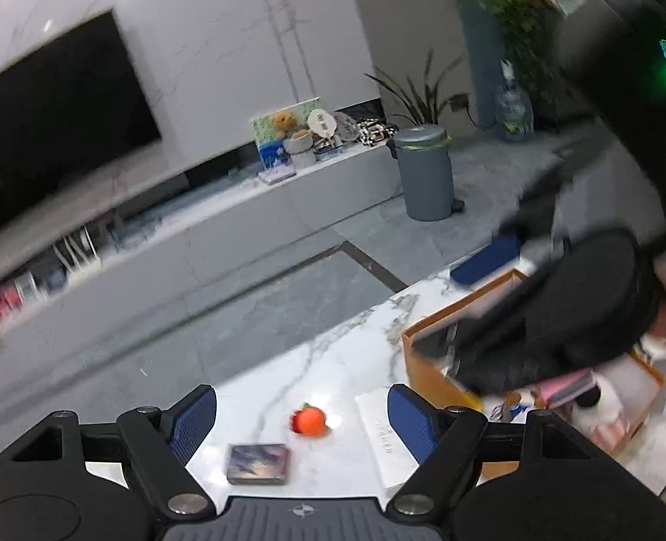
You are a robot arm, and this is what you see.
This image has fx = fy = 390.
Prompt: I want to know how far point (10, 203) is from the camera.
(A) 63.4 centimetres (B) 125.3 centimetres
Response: B

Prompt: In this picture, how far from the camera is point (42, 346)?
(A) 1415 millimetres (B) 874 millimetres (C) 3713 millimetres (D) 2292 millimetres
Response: A

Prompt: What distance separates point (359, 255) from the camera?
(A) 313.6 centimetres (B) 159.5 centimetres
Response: B

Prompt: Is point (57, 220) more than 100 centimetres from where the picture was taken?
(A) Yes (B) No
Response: A

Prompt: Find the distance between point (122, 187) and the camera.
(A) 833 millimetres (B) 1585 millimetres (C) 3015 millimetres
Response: B

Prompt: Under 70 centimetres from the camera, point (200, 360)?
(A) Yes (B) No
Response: B

